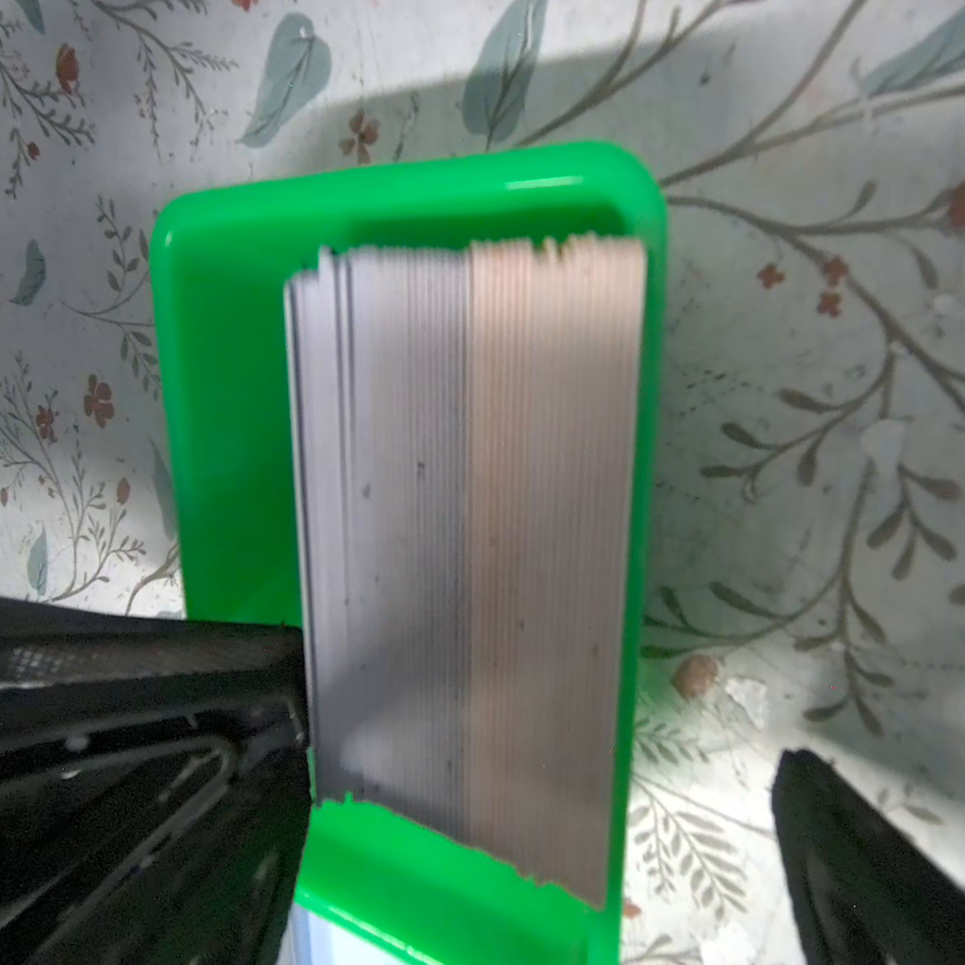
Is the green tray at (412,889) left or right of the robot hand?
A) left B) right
A
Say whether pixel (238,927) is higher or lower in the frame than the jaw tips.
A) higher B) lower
B
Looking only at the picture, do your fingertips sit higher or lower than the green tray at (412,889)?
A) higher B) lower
A
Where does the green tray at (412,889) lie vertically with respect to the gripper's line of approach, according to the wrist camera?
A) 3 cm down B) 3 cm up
A
